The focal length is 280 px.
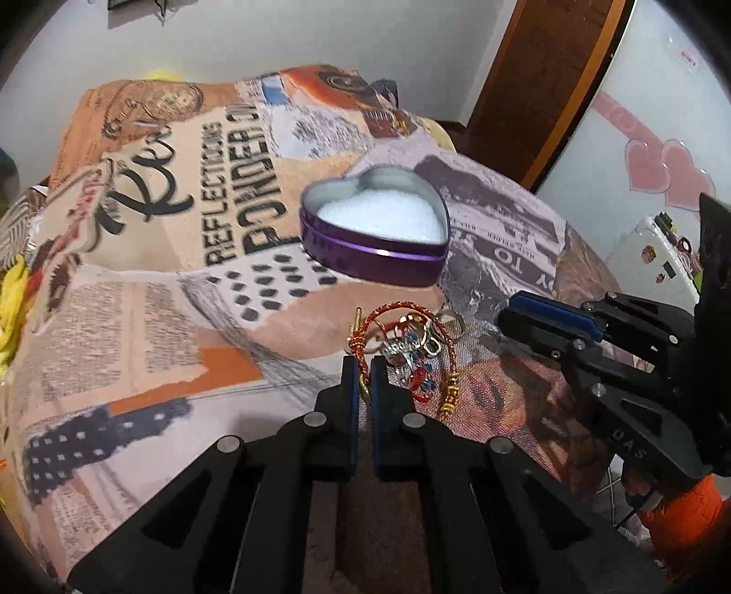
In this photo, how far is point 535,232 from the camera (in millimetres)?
234

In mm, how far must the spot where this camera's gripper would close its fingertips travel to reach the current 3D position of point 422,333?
44

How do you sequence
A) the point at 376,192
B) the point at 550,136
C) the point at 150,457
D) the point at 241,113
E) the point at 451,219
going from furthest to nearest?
the point at 550,136
the point at 241,113
the point at 451,219
the point at 376,192
the point at 150,457

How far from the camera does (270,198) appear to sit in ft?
0.709

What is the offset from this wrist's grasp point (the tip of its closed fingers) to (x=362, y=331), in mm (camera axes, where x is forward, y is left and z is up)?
(15, 2, 16)

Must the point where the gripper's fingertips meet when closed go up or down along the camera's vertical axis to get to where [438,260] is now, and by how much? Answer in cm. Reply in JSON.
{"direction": "up", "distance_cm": 5.5}

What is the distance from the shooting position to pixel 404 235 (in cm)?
17.6

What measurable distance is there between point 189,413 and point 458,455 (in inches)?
3.86

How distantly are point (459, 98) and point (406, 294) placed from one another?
7.303 feet

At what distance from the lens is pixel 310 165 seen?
0.804 ft

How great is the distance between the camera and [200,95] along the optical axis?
0.371m

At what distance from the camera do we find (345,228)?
0.514 ft

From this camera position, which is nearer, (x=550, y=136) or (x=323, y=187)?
(x=323, y=187)

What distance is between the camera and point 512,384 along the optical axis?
0.144 metres

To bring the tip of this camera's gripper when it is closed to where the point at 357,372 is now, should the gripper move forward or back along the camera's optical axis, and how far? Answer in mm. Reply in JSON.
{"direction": "back", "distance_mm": 23}

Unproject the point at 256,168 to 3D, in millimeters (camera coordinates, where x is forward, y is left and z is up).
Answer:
(231, 104, 118)

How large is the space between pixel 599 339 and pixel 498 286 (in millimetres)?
88

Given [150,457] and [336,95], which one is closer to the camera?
[150,457]

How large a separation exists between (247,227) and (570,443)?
0.870 feet

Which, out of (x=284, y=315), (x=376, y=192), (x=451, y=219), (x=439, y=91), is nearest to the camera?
(x=284, y=315)

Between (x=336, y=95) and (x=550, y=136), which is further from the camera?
(x=550, y=136)

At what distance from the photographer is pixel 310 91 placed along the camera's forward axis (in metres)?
0.509

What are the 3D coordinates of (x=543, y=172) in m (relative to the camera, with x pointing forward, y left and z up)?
(0.962, -0.773, 0.536)

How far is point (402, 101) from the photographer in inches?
59.76

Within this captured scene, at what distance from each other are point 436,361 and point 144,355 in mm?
150

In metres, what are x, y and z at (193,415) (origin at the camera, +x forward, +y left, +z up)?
(0.088, 0.069, -0.048)

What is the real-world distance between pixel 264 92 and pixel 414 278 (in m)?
0.638
